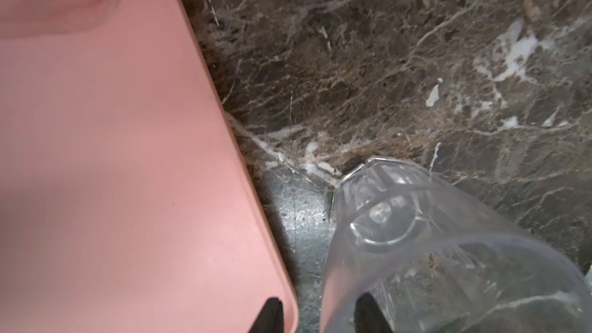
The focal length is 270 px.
> Quick check: is the hand left or right of the salmon-pink tray at column 110, row 270 in the frame?
right
> Say the robot moves its gripper 0.041 meters forward in the direction it's pointing. Would the fingertips end up past where they'd be level with the salmon-pink tray at column 110, row 270? (Y/N)
N.
